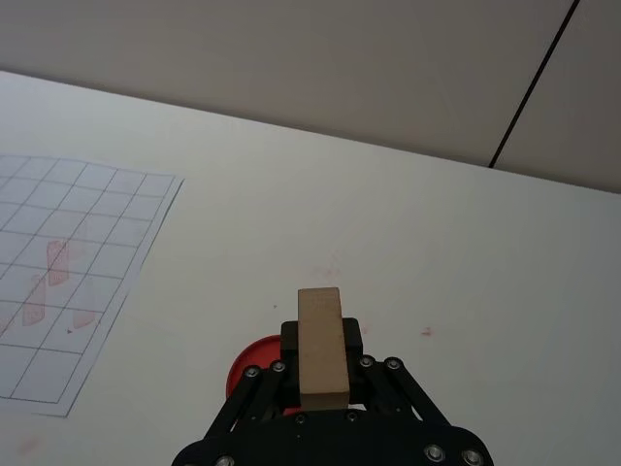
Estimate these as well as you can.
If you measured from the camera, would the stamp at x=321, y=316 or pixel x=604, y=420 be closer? the stamp at x=321, y=316
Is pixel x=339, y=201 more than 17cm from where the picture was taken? yes
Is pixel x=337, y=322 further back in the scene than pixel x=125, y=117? no
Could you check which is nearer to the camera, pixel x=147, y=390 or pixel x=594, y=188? pixel x=147, y=390
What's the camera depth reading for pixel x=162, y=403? 21.5cm
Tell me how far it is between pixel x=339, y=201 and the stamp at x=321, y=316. 20.5cm
